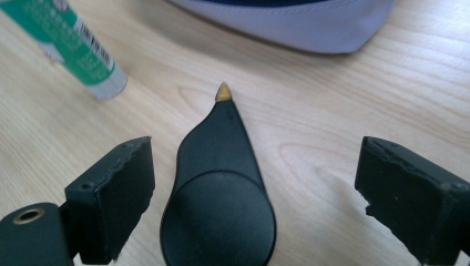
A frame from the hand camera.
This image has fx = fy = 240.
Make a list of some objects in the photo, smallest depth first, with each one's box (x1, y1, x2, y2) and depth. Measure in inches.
black teardrop-shaped tool: [161, 83, 276, 266], 4.4 in
green glue stick: [0, 0, 127, 100], 4.6 in
white fabric pouch: [170, 0, 396, 53], 4.9 in

